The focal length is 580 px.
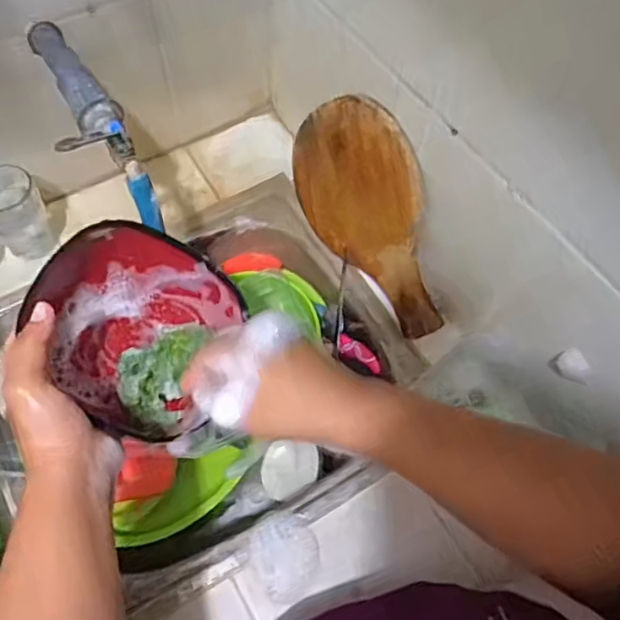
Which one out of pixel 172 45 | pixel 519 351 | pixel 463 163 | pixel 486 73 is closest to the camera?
pixel 486 73

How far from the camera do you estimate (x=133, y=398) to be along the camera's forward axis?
46.9 cm

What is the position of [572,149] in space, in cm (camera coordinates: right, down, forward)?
(18.7, -11.4, 41.6)

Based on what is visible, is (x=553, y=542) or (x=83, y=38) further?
(x=83, y=38)

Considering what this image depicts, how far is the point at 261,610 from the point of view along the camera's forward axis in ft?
1.71

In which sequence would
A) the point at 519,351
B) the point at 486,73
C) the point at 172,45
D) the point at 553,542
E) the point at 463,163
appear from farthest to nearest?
1. the point at 172,45
2. the point at 519,351
3. the point at 463,163
4. the point at 486,73
5. the point at 553,542

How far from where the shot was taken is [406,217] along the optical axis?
58.4 centimetres

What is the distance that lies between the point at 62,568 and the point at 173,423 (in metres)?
0.16

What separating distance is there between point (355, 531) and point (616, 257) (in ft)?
1.08

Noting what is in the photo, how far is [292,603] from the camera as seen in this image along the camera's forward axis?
0.52 m

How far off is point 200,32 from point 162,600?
60.4 centimetres

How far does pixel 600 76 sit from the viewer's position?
371 mm

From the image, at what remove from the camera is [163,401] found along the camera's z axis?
0.49 metres

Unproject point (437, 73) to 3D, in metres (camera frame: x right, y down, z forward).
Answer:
(0.108, -0.200, 0.490)

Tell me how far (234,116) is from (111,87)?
202 millimetres

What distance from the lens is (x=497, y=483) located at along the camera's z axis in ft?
1.10

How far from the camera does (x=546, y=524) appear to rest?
326mm

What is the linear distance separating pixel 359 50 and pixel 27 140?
36.8cm

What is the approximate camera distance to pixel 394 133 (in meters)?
0.56

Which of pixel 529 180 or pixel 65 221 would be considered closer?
pixel 529 180

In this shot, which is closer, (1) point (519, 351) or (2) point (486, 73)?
(2) point (486, 73)

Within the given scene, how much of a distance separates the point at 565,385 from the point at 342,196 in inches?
11.86

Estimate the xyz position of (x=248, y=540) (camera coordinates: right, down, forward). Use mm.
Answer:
(-58, 219, 550)
